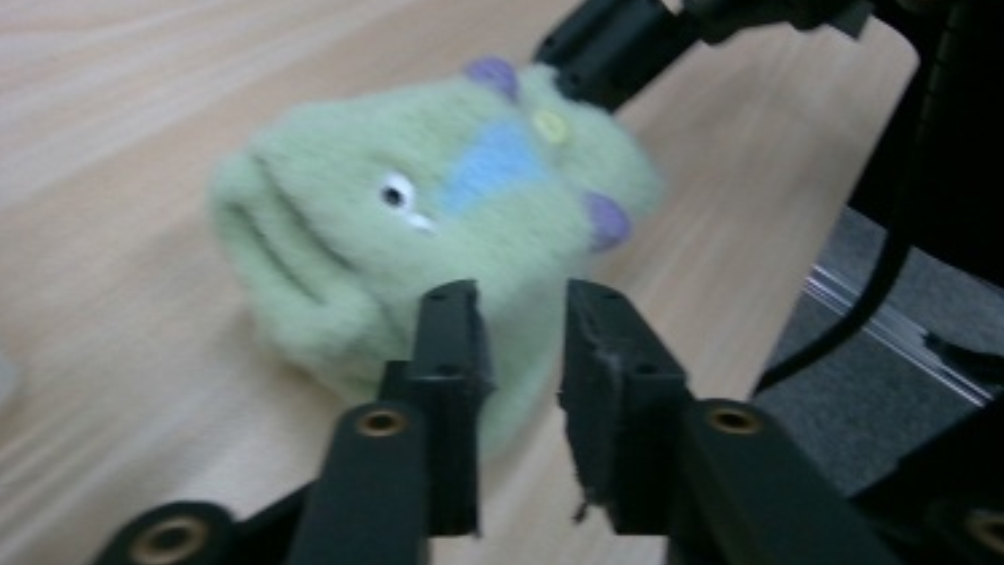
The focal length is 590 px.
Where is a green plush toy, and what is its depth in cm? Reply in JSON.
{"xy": [407, 189], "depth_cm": 11.6}
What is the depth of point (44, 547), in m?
0.119
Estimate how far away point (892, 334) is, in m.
1.115
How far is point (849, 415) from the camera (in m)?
0.985
